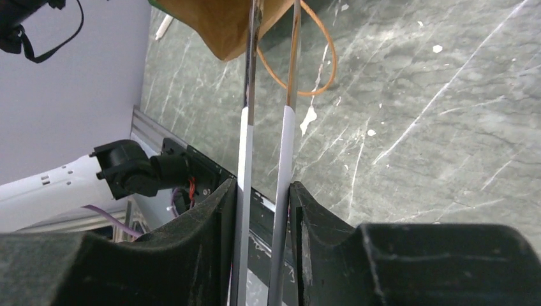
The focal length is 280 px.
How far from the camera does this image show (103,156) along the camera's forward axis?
41.4 centimetres

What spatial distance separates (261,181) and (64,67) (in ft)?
1.672

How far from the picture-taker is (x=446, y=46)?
0.239m

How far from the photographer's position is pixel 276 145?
0.378 m

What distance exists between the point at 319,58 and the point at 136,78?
1.760ft

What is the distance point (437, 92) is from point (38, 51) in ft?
2.269

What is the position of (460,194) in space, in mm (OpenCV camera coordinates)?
(158, 37, 234)

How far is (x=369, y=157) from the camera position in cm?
28.9

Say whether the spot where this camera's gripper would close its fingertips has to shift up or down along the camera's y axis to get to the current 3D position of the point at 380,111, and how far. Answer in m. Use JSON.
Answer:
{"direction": "up", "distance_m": 0.059}

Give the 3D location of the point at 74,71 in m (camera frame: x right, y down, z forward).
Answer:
(-0.434, -0.174, 0.590)

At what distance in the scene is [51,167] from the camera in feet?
2.052

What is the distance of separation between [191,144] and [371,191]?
0.357 meters

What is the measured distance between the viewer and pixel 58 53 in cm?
55.9

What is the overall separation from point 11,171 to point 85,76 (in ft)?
0.822

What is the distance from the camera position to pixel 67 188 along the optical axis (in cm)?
37.3

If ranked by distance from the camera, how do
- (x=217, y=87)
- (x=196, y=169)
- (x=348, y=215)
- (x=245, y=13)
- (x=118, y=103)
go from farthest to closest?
1. (x=118, y=103)
2. (x=196, y=169)
3. (x=217, y=87)
4. (x=245, y=13)
5. (x=348, y=215)

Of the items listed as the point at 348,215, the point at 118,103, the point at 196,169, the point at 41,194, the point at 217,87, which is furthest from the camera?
the point at 118,103

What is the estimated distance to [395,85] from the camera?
26.9cm

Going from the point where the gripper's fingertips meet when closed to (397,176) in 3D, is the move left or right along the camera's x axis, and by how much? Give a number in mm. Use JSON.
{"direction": "right", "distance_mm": 125}

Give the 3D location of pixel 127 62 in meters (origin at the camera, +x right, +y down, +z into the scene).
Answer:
(-0.352, -0.212, 0.655)

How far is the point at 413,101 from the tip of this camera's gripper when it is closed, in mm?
186

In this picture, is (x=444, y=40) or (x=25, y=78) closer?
(x=444, y=40)

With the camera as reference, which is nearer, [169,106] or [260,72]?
[260,72]

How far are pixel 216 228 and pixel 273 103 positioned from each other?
0.306m

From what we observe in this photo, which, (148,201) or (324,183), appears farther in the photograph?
(148,201)

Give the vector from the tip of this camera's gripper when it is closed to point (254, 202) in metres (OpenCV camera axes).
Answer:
(-0.026, 0.056, 0.261)

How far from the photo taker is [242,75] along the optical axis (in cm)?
42.2
